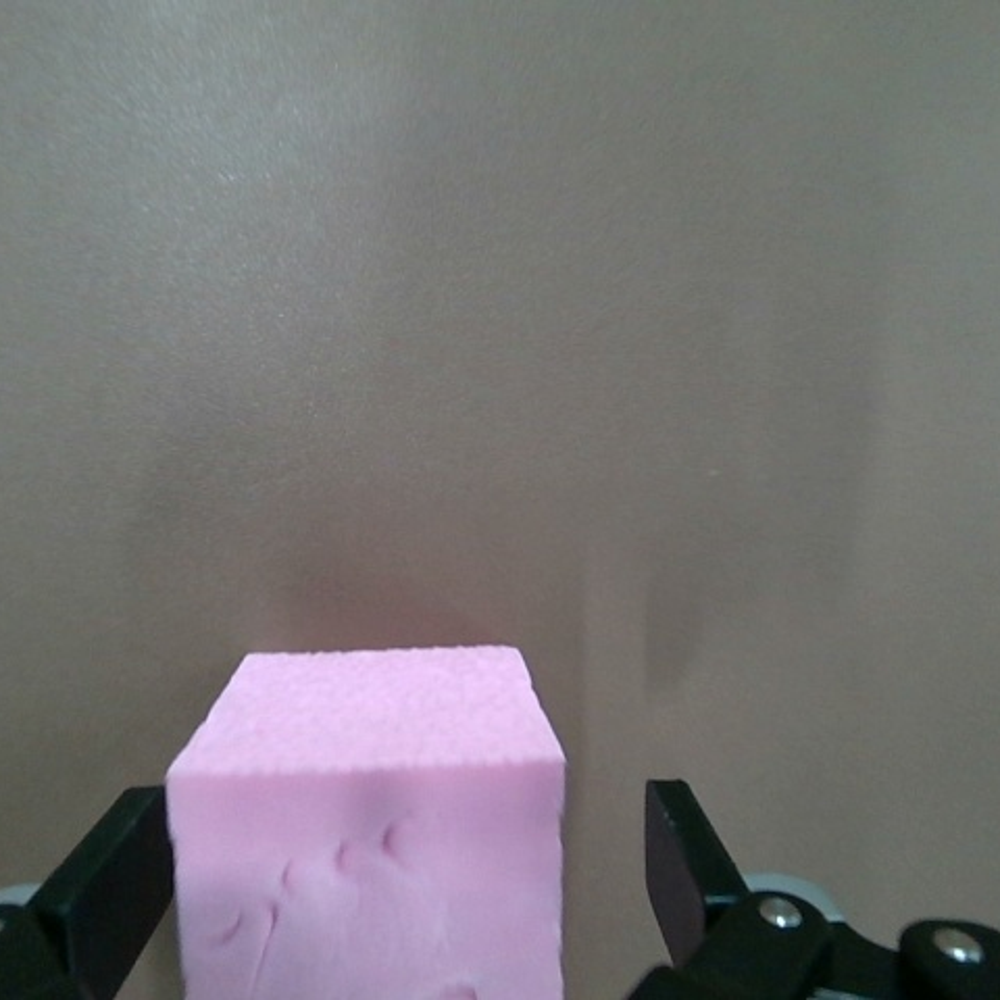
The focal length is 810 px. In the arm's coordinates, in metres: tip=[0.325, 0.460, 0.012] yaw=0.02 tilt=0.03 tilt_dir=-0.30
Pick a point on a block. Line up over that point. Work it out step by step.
Block: at (367, 826)
Spot straight below the gripper: (408, 796)
Offset right in the picture: about -0.004 m
Offset up in the picture: about 0.018 m (measured in the arm's xy plane; from this camera angle, the point appears below the landing spot)
Picture right, in the arm's axes = (cos(yaw), sin(yaw)) = (cos(0.02), sin(0.02)) = (1.000, 0.020)
Picture up, in the arm's axes = (-sin(yaw), cos(yaw)) = (-0.020, 1.000)
Move = offset right * picture right + offset up * picture up = -0.004 * (1.000, 0.020) + 0.018 * (-0.020, 1.000) = (-0.004, 0.018) m
Target = tip + move = (0.325, 0.460) + (-0.004, 0.018) = (0.321, 0.478) m
Distance to move = sqrt((-0.004)^2 + 0.018^2) = 0.018 m
Lined up already (within 0.02 m)? 0.018 < 0.02, so yes
